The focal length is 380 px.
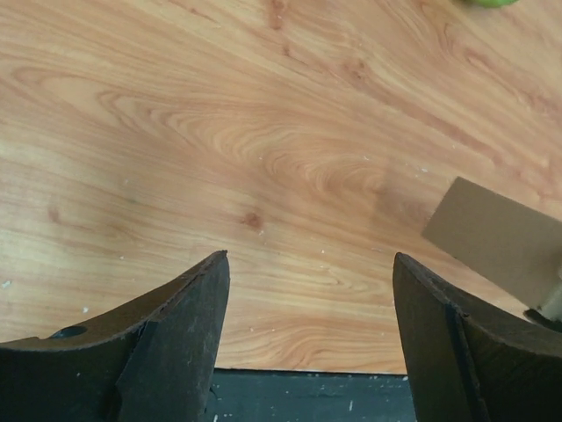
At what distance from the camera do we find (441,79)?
1.300 feet

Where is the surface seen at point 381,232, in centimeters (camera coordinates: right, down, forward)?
(9.8, 2.1, 36.3)

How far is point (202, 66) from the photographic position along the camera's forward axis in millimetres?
282

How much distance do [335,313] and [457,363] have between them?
0.878ft

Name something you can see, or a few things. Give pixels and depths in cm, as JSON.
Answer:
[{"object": "paper box", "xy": [497, 237], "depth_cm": 23.4}]

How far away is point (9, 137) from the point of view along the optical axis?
234 millimetres

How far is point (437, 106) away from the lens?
1.294ft

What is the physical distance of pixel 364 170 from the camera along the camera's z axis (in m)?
0.35

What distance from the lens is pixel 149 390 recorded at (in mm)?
79

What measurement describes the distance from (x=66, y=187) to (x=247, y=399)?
0.20 meters

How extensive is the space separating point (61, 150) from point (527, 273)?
293 millimetres

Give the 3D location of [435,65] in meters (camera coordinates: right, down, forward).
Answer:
(0.166, -0.155, 0.392)

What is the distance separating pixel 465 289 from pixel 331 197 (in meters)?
0.22

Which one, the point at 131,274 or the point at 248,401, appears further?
the point at 248,401

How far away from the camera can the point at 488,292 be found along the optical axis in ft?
1.45

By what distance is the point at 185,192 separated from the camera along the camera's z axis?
28.0 cm

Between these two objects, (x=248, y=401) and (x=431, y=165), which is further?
(x=431, y=165)

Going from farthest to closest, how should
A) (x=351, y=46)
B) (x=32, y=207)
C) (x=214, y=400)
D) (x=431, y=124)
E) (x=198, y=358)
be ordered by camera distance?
(x=431, y=124) > (x=351, y=46) > (x=214, y=400) > (x=32, y=207) > (x=198, y=358)
